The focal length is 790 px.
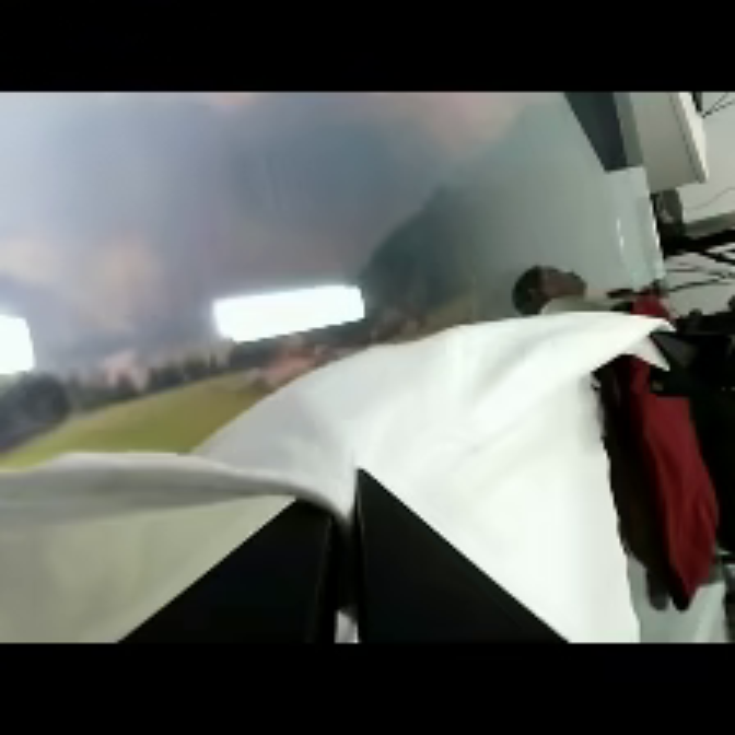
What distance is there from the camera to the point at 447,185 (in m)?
0.555

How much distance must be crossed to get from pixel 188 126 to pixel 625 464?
0.680m

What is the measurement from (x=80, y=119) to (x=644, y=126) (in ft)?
7.791

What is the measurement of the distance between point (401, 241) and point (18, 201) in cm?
26.6

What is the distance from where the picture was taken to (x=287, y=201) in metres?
0.392

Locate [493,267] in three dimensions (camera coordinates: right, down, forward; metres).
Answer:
(0.116, -0.087, 0.604)

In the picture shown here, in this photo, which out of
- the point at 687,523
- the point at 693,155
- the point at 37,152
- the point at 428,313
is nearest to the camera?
the point at 37,152

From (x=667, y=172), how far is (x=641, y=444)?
186.6 centimetres

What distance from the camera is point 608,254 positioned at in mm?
892

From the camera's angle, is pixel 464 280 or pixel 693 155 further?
pixel 693 155

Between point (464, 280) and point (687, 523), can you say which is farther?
point (687, 523)

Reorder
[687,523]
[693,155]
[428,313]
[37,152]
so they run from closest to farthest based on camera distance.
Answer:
[37,152], [428,313], [687,523], [693,155]

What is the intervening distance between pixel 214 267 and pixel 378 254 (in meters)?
0.143

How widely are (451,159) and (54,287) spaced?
365 mm

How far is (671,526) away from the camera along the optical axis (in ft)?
2.955

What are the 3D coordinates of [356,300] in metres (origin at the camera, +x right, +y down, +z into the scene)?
(0.007, -0.044, 0.432)

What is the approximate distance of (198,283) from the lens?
0.331 metres

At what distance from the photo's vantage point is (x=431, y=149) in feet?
1.771

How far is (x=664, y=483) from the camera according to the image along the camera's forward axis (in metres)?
0.889

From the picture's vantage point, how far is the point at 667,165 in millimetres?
2432

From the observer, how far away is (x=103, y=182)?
29.6 centimetres

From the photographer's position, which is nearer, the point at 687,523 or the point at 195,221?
the point at 195,221

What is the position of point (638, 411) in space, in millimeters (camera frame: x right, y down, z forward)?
(325, 35, 866)
